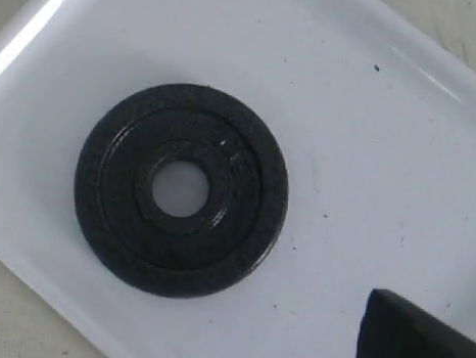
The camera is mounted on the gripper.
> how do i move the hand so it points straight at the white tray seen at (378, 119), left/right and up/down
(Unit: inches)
4.0 to the right, 0.8 up
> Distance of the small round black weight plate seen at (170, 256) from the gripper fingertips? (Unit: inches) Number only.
3.8
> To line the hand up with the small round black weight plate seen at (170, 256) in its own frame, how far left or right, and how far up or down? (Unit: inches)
0.1 to the right, 1.2 down
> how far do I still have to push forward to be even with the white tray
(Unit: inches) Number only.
5.1
